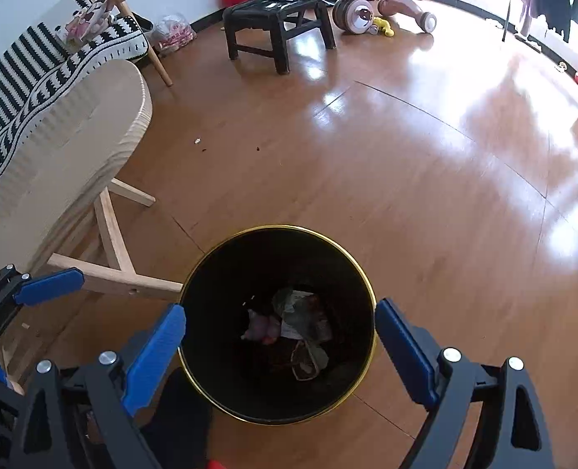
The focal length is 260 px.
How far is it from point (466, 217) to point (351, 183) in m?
0.327

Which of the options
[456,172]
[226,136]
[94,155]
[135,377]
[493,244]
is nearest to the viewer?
[135,377]

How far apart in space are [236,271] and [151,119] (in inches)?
38.12

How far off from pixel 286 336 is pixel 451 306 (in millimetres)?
371

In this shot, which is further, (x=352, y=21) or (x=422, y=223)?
(x=352, y=21)

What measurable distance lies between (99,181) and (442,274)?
2.061ft

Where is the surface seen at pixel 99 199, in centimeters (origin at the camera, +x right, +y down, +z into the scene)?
(-42.3, -8.0, 45.1)

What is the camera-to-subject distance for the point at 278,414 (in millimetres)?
244

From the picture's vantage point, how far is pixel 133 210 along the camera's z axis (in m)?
0.731

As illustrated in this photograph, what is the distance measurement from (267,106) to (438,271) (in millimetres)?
753

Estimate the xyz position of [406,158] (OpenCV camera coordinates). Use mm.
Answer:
(333, -216, 648)

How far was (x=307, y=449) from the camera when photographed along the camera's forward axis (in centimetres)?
39.7

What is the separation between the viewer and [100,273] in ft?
1.000

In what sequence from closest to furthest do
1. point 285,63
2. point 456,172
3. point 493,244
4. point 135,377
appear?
point 135,377, point 493,244, point 456,172, point 285,63

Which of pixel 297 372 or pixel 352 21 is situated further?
pixel 352 21

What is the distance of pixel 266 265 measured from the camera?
425 mm

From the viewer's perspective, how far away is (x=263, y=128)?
777mm

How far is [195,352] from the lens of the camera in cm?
29.8

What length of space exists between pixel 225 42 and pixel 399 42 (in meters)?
1.024

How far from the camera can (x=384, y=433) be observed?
15.15 inches

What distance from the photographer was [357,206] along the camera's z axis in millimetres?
609

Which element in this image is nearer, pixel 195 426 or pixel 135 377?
pixel 135 377

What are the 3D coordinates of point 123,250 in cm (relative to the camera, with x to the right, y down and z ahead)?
(-31.6, 3.0, 41.4)
